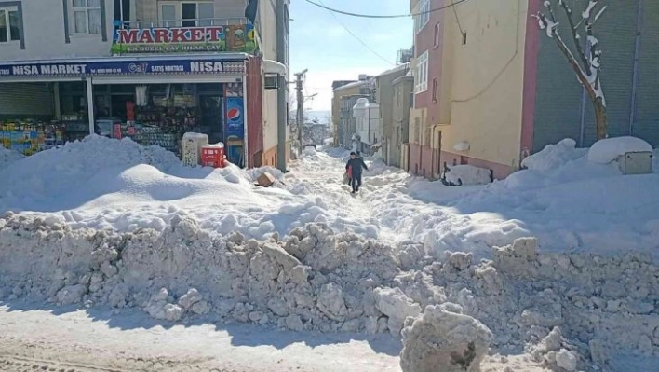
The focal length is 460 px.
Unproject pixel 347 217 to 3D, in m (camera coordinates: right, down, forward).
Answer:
(0.33, 0.57, 8.40)

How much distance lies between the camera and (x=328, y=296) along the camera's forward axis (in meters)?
5.96

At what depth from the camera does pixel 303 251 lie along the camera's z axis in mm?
6793

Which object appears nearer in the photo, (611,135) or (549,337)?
(549,337)

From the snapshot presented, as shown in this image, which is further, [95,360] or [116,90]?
[116,90]

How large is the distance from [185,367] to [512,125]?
10.2 metres

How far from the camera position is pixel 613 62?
1102cm

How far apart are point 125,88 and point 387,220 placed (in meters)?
12.3

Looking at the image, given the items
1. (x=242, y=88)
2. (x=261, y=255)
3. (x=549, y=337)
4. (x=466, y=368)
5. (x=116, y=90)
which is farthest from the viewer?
(x=116, y=90)

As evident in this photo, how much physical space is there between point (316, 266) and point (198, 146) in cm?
637

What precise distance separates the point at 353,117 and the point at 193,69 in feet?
111

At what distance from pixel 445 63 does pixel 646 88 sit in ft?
22.4

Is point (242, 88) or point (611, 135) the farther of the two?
point (242, 88)

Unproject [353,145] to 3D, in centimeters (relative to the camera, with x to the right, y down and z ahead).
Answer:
(221, -372, 4312)

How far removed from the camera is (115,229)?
7.51m

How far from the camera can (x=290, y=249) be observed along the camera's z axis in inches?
267

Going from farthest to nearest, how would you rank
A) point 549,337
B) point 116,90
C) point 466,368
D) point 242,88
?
point 116,90 > point 242,88 > point 549,337 > point 466,368

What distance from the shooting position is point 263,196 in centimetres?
1012

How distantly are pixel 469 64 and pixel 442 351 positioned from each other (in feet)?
41.6

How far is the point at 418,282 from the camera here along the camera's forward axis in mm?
6250

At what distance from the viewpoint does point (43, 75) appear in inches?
586

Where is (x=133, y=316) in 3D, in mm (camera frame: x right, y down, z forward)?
(-2540, 1689, 6016)

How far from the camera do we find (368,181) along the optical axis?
783 inches
